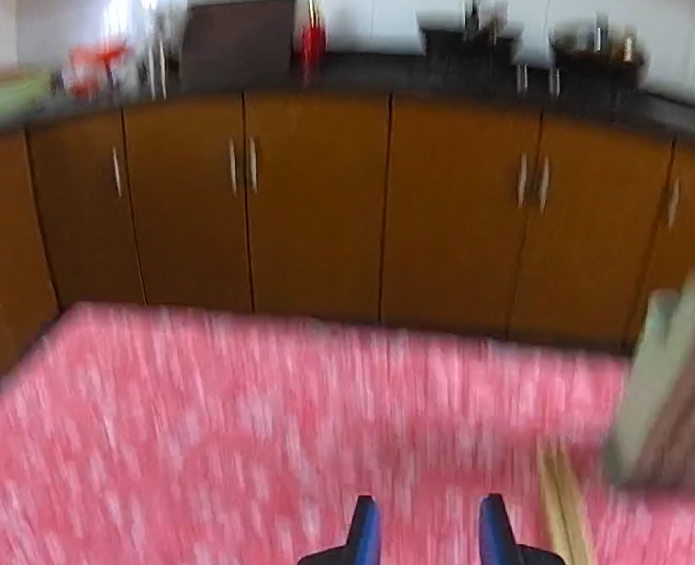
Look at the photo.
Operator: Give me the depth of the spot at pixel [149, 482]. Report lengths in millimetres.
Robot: 282 millimetres
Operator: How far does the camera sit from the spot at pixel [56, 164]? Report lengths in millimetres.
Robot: 1449 millimetres
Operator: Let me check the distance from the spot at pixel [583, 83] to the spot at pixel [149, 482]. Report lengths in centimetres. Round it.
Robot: 153 centimetres
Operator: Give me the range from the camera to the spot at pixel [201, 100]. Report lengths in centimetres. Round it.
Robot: 132 centimetres
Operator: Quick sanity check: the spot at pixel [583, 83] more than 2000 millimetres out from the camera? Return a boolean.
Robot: False
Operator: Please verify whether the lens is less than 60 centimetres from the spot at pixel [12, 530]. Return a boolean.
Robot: True
